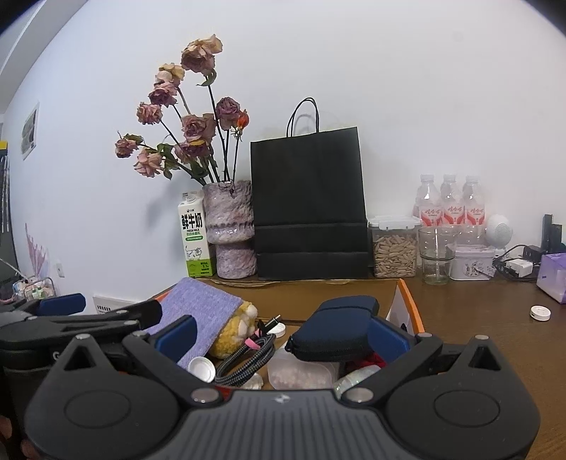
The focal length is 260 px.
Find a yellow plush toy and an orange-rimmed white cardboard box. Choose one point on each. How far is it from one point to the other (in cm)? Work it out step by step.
Yellow plush toy: at (234, 334), depth ≈ 29.4 cm
Orange-rimmed white cardboard box: at (407, 301), depth ≈ 26.9 cm
Offset in the image plane ≈ 20.0 cm
Depth offset = 29.4 − 26.9 = 2.5 cm
Total distance = √(offset in the image plane² + depth offset²) = √(20.0² + 2.5²) = 20.2 cm
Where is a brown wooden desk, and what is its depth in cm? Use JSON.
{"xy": [478, 318], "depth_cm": 31.5}
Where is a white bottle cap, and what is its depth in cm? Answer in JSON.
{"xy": [202, 368], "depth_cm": 25.2}
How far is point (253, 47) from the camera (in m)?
0.595
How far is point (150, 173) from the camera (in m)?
0.539
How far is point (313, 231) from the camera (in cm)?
56.7
